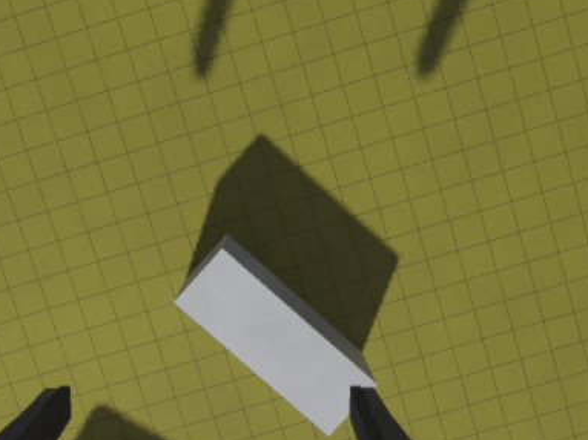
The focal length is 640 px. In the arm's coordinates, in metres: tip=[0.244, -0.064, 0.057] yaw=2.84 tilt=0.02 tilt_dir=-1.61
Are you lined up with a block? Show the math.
Block: at (275, 333)
Where the gripper would land: (225, 317)
Offset right in the image: about 0.016 m
Offset up in the image: about 0.004 m
Image right, in the arm's axes = (cos(yaw), sin(yaw)) = (cos(2.84), sin(2.84)) = (-0.955, 0.297)
Image up, in the arm's axes = (-sin(yaw), cos(yaw)) = (-0.297, -0.955)
Move = offset right * image right + offset up * image up = 0.016 * (-0.955, 0.297) + 0.004 * (-0.297, -0.955) = (-0.016, 0.001) m
Goal = tip + move = (0.244, -0.064) + (-0.016, 0.001) = (0.228, -0.063) m
Distance to move = sqrt((-0.016)^2 + 0.001^2) = 0.016 m
Lined up (within 0.02 m)? 0.016 < 0.02, so yes
